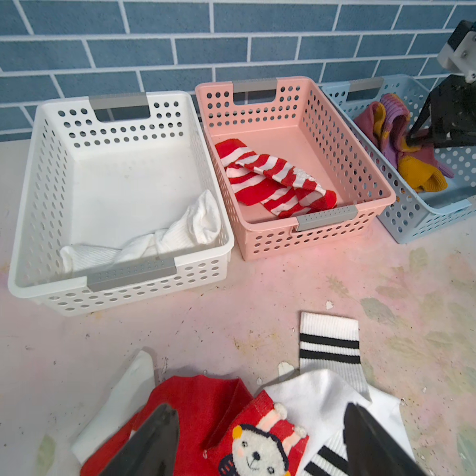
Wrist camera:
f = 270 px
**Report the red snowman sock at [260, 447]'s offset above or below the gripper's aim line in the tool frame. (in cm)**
Down 16.1 centimeters.

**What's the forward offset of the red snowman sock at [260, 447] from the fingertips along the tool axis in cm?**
7.7 centimeters.

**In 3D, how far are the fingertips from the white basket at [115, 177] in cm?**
43.3 centimeters.

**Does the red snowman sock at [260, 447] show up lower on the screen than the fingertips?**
Yes.

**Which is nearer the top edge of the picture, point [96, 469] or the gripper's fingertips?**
The gripper's fingertips.

